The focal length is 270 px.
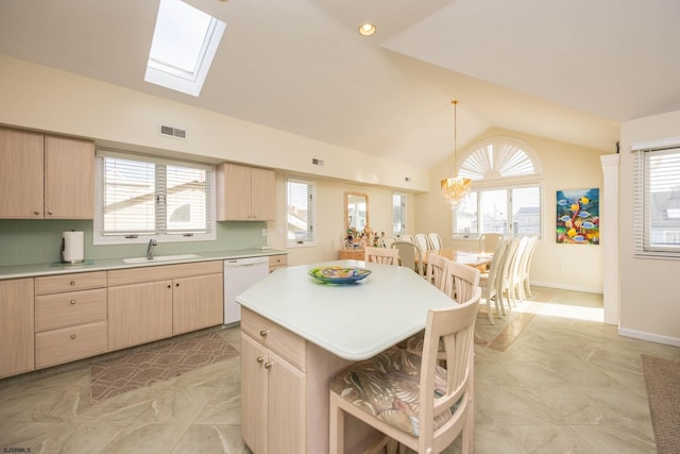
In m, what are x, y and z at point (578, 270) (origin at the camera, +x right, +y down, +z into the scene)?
(4.51, 0.82, 5.09)

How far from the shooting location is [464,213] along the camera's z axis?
653 cm

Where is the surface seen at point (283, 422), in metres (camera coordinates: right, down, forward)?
(-0.24, 0.84, 1.16)

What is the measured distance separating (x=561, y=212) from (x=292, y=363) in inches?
242

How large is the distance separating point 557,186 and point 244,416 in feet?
20.8

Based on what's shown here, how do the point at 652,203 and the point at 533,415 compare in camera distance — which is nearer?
the point at 533,415

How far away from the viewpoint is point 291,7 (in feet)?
8.11

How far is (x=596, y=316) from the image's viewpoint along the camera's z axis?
3.71 meters

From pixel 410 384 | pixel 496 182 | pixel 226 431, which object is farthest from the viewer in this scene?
pixel 496 182

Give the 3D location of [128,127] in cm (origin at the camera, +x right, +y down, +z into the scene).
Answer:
(-215, -101, 273)

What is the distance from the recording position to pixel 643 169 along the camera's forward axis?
2.96m

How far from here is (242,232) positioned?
407cm

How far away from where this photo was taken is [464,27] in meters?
2.46

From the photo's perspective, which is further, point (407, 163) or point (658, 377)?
point (407, 163)

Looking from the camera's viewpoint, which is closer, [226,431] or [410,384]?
[410,384]

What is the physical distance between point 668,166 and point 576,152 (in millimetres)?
2548

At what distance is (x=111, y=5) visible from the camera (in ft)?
7.01

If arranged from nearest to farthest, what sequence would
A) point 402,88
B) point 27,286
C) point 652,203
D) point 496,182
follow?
1. point 27,286
2. point 652,203
3. point 402,88
4. point 496,182

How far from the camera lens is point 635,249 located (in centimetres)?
300

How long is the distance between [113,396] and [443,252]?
423 cm

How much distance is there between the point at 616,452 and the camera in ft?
5.04

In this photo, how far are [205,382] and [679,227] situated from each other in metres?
4.84

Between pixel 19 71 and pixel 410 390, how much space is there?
3.73 meters
